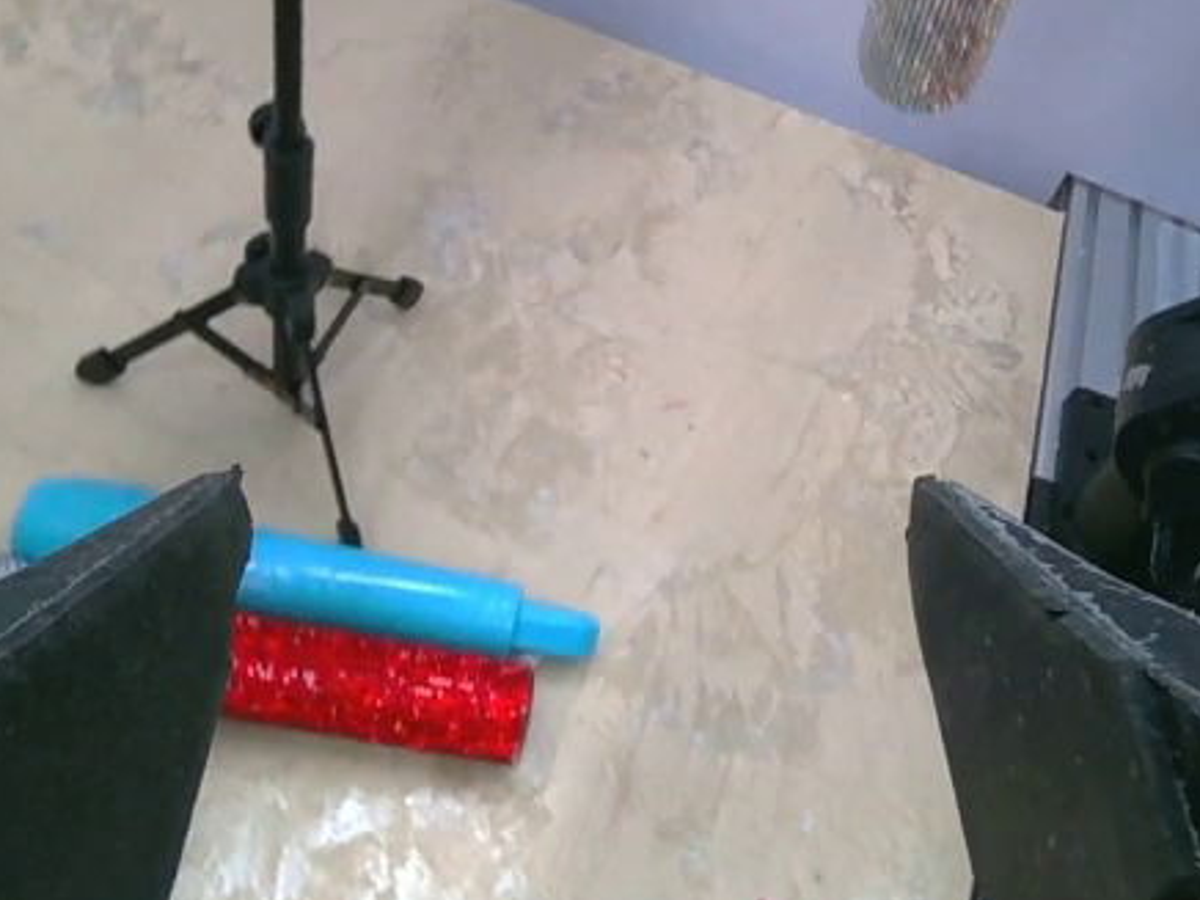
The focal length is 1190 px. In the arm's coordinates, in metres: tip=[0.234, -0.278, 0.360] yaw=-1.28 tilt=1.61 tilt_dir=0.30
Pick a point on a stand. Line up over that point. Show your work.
Stand: pixel (284, 273)
Spot straight below the gripper: below the picture
Offset right in the picture: about -0.098 m
Offset up in the picture: about 0.267 m
Picture right, in the arm's axes = (cos(yaw), sin(yaw)) = (cos(-1.28), sin(-1.28)) = (0.287, -0.958)
Picture up, in the arm's axes = (-sin(yaw), cos(yaw)) = (0.958, 0.287)
Move = offset right * picture right + offset up * picture up = -0.098 * (0.287, -0.958) + 0.267 * (0.958, 0.287) = (0.228, 0.171) m
New position = tip + move = (0.234, -0.278) + (0.228, 0.171) = (0.462, -0.107) m
Distance to move = sqrt(0.228^2 + 0.171^2) = 0.285 m
Already lined up (within 0.02 m)? 0.285 >= 0.02, so no
